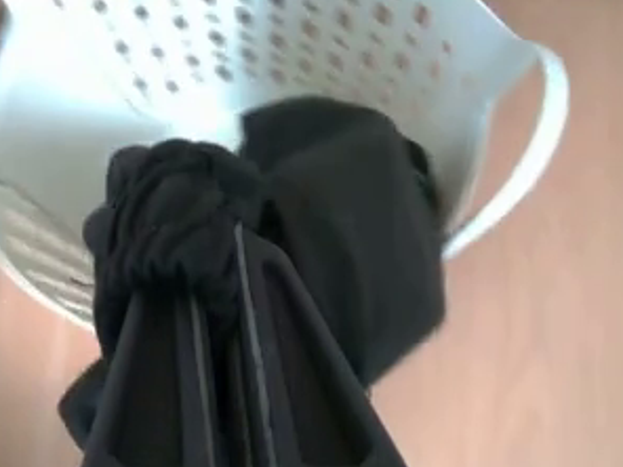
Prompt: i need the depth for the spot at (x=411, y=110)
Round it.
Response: 68 centimeters

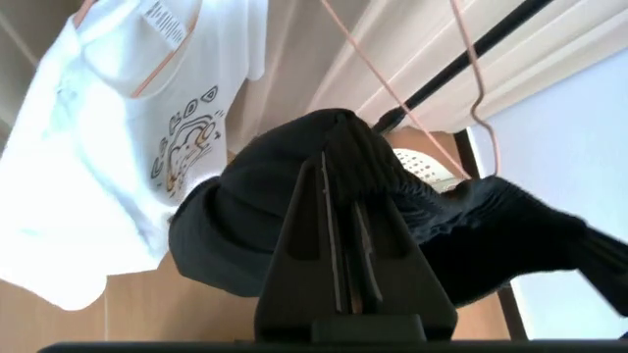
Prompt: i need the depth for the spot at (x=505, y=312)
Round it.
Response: 148 centimeters

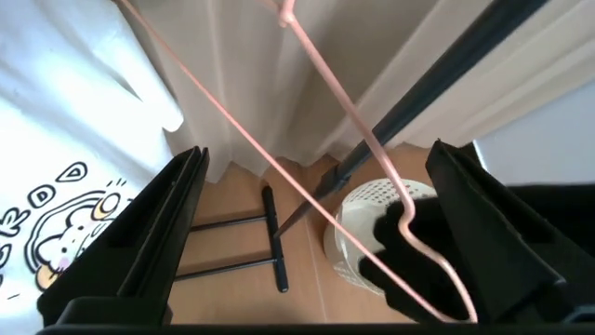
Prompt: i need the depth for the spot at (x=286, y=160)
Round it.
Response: 130 centimeters

